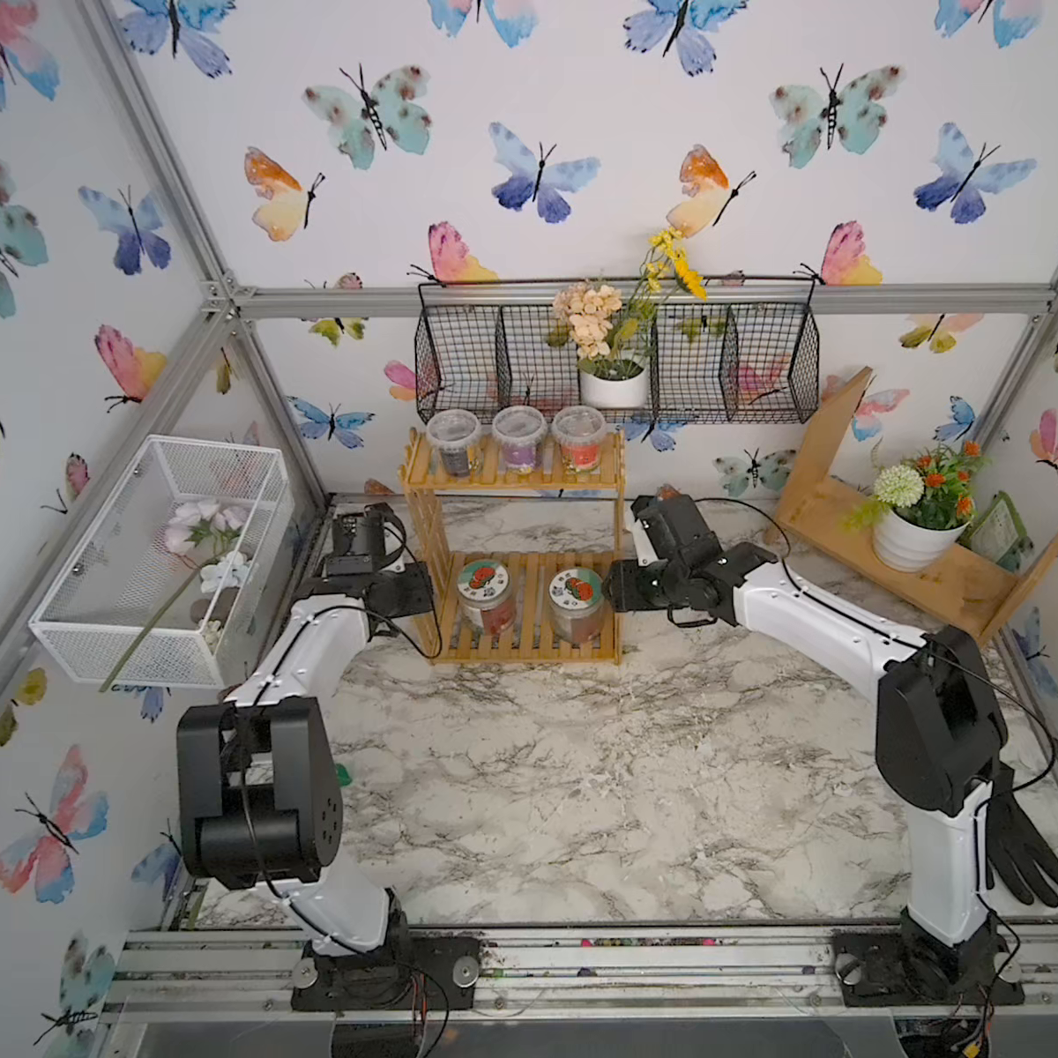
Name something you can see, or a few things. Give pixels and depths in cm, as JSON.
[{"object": "clear tub red seeds", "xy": [575, 428], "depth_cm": 84.7}, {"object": "pink artificial flower stem", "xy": [199, 531], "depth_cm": 75.5}, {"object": "white pot orange flowers", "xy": [918, 513], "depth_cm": 98.4}, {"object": "white pot beige flowers", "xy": [613, 335], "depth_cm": 87.9}, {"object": "black rubber glove", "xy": [1031, 867], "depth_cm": 82.2}, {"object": "tilted wooden corner shelf", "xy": [971, 593], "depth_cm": 100.5}]
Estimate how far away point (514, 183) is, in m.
0.858
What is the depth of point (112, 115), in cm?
76.0
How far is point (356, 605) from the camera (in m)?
0.638
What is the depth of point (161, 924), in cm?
83.3
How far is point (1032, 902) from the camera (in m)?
0.792
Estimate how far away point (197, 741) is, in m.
0.460
